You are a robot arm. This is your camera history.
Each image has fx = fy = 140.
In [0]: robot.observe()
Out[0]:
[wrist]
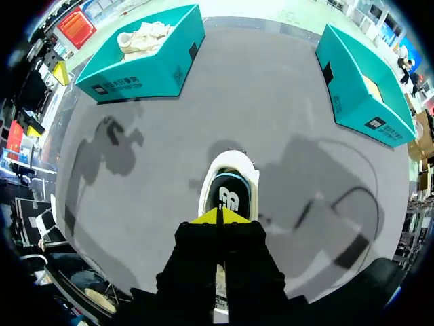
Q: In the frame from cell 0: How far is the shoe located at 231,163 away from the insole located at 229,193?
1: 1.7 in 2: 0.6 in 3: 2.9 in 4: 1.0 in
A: 1
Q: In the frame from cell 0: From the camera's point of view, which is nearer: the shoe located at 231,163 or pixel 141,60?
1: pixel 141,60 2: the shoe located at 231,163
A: 2
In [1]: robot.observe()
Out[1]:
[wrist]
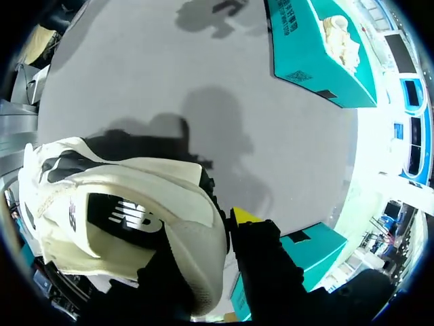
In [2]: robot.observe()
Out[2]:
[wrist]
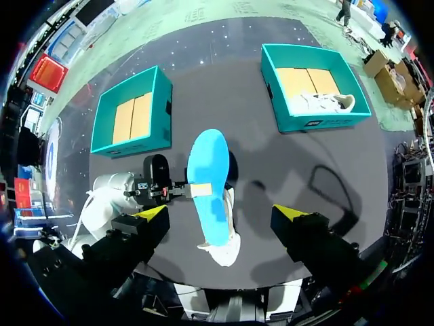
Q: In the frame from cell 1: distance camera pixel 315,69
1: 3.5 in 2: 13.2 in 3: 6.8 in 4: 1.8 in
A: 3
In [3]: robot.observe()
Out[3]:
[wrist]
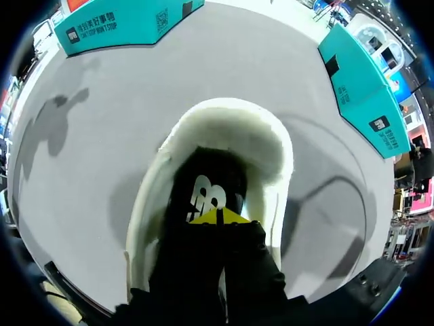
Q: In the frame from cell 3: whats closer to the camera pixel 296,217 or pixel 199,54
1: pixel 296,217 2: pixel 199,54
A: 1
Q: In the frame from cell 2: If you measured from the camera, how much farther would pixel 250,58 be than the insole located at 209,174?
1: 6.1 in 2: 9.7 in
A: 2
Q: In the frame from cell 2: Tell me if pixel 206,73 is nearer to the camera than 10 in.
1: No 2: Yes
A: 1
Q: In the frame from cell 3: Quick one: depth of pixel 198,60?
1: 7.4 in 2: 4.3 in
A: 1
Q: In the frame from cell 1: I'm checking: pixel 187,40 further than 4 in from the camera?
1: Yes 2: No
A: 1
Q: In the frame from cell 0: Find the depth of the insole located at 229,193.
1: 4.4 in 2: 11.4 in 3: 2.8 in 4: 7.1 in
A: 4
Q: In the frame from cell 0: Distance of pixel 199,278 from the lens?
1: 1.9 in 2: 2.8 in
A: 1
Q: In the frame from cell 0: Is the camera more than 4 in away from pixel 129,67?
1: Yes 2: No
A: 1
